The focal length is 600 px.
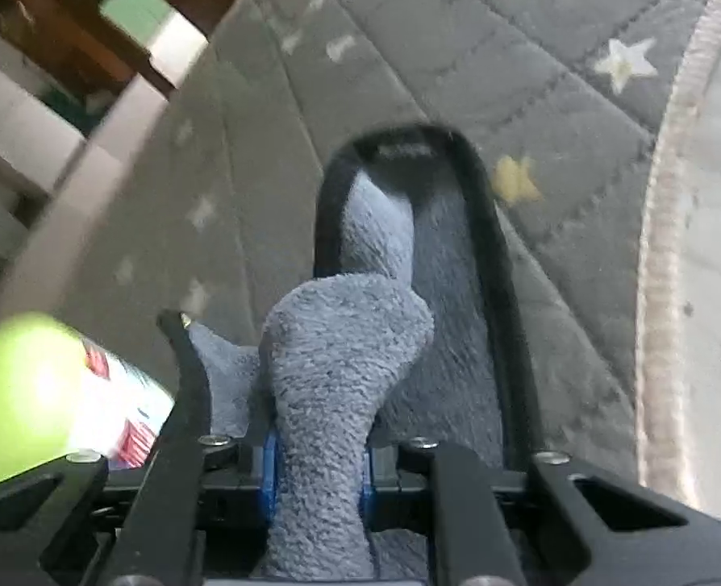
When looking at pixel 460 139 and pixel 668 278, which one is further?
pixel 460 139

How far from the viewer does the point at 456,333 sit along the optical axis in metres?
0.16

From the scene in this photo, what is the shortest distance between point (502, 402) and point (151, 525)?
0.10m

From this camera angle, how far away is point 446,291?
16.8 cm

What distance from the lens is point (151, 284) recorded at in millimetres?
308

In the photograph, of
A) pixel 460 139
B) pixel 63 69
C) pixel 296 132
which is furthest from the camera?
pixel 63 69

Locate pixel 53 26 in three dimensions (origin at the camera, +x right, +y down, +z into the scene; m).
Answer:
(-1.943, -1.714, 3.209)

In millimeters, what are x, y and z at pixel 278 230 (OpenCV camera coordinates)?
(-35, -26, 253)

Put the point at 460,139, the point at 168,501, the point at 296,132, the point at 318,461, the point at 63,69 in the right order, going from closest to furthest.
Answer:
the point at 168,501 < the point at 318,461 < the point at 460,139 < the point at 296,132 < the point at 63,69

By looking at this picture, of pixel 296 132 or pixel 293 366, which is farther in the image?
pixel 296 132

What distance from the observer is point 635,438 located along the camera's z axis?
0.12 m

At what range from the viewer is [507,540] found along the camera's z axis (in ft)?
0.23

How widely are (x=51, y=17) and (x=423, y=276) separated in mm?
4007

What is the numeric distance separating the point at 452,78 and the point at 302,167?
8.0 centimetres

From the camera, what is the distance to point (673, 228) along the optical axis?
0.14 m

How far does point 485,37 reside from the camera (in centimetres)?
22.9

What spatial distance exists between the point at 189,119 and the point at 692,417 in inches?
15.17

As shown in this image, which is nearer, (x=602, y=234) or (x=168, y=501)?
(x=168, y=501)

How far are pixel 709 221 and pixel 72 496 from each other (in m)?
0.15

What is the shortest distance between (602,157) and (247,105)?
0.25 metres

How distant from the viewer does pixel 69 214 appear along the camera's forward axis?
3145 mm

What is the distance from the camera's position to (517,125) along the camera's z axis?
0.19 metres

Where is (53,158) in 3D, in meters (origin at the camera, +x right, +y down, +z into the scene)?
(-1.969, -0.866, 3.445)
